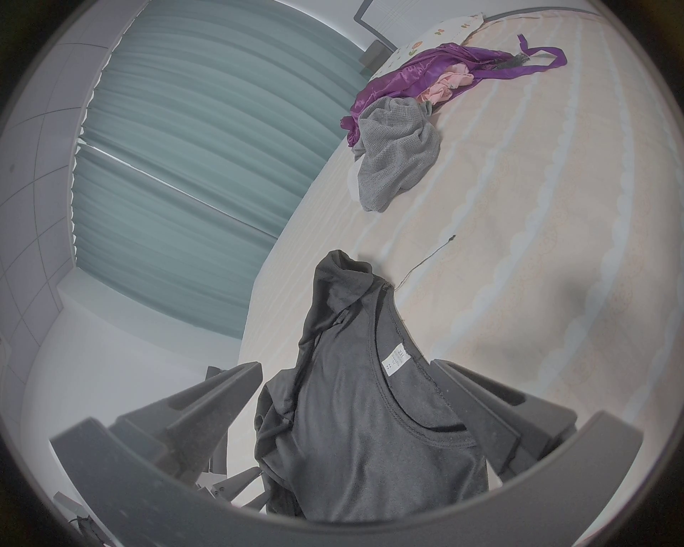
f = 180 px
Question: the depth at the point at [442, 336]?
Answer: The camera sees the point at [442, 336] at a depth of 0.151 meters.

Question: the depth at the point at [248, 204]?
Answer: The camera sees the point at [248, 204] at a depth of 1.362 meters.

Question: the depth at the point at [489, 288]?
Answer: The camera sees the point at [489, 288] at a depth of 0.131 meters.

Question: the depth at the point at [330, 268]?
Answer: The camera sees the point at [330, 268] at a depth of 0.216 meters.

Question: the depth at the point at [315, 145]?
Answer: The camera sees the point at [315, 145] at a depth of 1.217 meters.

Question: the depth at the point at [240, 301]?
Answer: The camera sees the point at [240, 301] at a depth of 1.899 meters.

